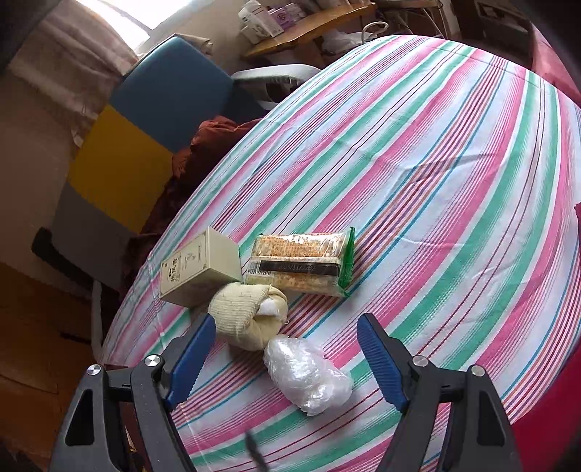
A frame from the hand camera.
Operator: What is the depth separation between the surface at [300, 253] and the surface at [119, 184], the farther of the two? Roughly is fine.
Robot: 19in.
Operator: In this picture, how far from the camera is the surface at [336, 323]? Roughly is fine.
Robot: 7in.
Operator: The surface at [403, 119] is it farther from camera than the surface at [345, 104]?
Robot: Nope.
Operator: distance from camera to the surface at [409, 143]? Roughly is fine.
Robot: 7in.
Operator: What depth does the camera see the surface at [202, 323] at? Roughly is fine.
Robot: 4in.
